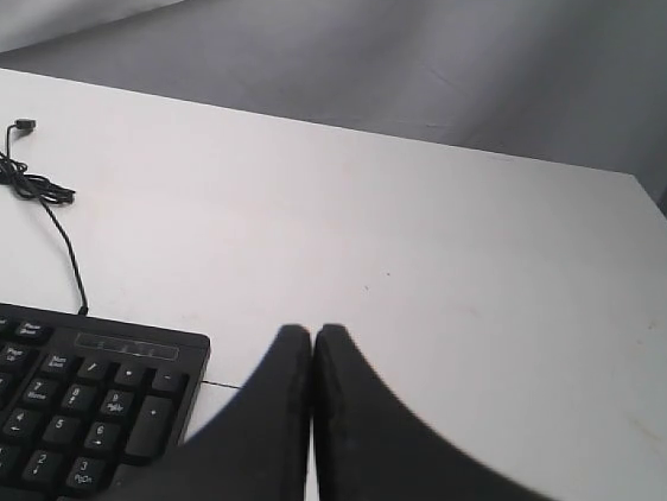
Estimate the distance from the fingertips to the keyboard near (x=49, y=406).
(A) 0.13 m (B) 0.21 m
(B)
